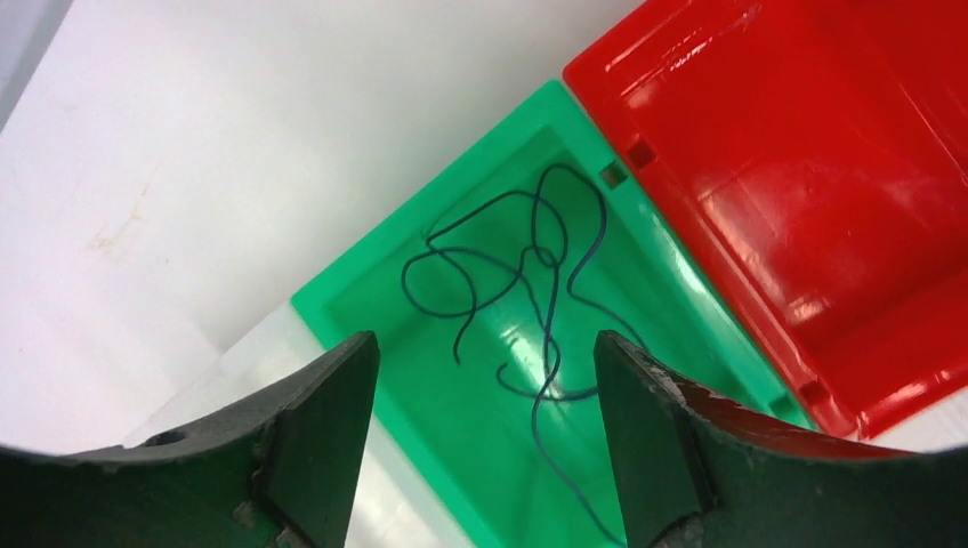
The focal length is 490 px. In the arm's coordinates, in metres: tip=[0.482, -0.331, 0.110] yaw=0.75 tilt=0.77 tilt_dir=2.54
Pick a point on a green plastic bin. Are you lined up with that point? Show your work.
Green plastic bin: pixel (454, 419)
Spot straight below the gripper: (525, 291)
Gap right in the picture ≈ -0.021 m
Gap up in the picture ≈ -0.045 m
Picture right, in the arm's axes = (cos(yaw), sin(yaw)) = (cos(0.75), sin(0.75)) = (0.732, 0.682)
Picture up, in the arm's axes = (-sin(yaw), cos(yaw)) = (-0.682, 0.732)
Move = gap right × picture right + gap up × picture up = -0.021 × (0.732, 0.682) + (-0.045) × (-0.682, 0.732) = (0.015, -0.047) m
Target = tip + move = (0.482, -0.331) + (0.015, -0.047) = (0.497, -0.378) m
Length of the move = √(0.015² + (-0.047)²) = 0.049 m
Lined up (within 0.02 m)? 0.049 ≥ 0.02, so no
